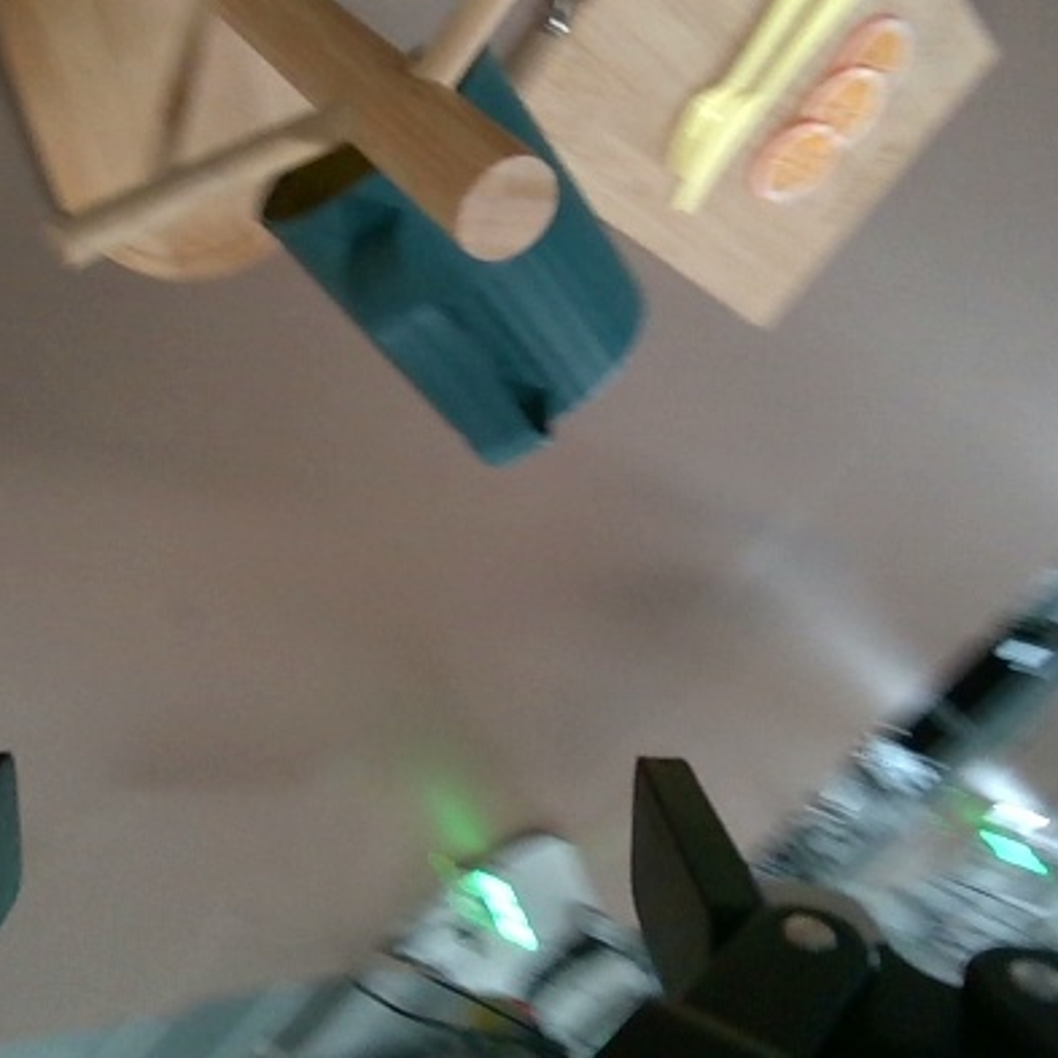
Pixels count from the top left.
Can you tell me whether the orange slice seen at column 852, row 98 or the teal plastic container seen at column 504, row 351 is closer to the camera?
The teal plastic container
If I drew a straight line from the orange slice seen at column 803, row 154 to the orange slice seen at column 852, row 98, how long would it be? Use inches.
Approx. 1.7 inches
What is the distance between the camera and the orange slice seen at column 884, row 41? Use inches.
Approx. 25.2 inches
